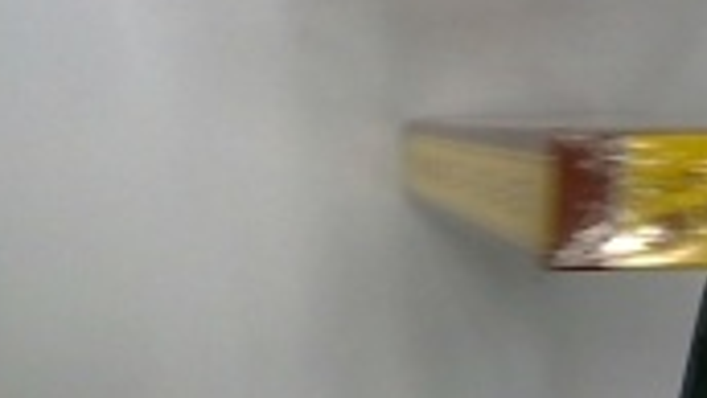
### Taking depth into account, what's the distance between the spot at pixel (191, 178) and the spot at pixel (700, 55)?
15.4 centimetres

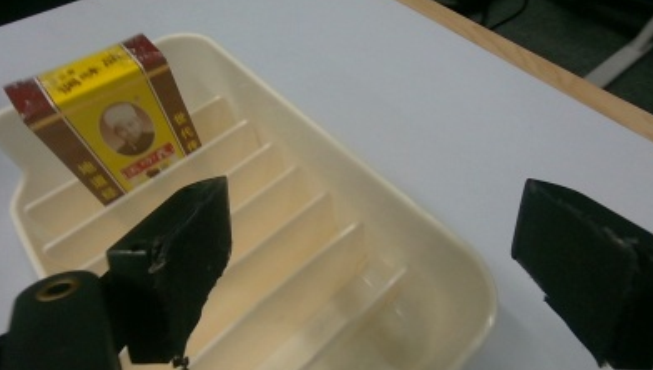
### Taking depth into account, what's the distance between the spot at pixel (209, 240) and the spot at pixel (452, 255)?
10.5 centimetres

